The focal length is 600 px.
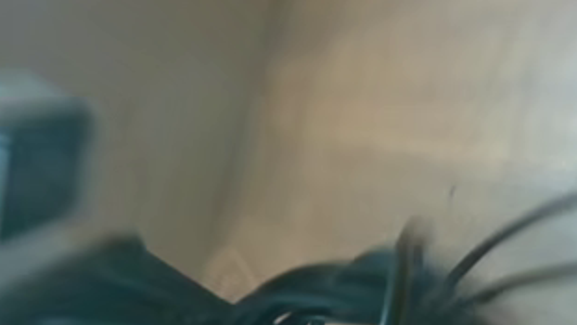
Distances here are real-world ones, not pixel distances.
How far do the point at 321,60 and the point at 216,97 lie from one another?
0.281 m

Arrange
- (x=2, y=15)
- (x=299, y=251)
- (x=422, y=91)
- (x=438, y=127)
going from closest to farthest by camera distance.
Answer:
(x=438, y=127) → (x=422, y=91) → (x=299, y=251) → (x=2, y=15)

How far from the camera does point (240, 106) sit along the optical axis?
3.148 ft

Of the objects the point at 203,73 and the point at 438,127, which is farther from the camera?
the point at 203,73

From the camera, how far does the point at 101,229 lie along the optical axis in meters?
0.933

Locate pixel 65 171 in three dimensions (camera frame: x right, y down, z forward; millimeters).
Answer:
(-69, 3, 202)

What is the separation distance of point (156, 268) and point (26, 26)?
0.774 meters

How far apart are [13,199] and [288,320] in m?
0.085

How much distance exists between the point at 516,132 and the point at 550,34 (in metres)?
0.062

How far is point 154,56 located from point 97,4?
101mm

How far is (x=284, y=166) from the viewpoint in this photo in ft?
2.436

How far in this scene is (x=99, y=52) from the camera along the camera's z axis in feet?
2.979

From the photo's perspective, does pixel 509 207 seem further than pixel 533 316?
Yes

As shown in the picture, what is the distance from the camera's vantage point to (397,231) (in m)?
0.458

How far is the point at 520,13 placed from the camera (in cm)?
38.1

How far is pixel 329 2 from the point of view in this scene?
2.400ft

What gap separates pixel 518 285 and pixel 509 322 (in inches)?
0.85

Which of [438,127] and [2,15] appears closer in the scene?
[438,127]

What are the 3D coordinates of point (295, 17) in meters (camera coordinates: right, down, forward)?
(0.014, -0.198, 0.845)

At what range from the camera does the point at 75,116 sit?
0.199m

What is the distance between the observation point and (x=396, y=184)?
1.571 ft

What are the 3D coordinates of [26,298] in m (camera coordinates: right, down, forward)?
(-0.077, 0.041, 0.191)

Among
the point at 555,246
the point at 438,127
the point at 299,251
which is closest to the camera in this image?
the point at 555,246
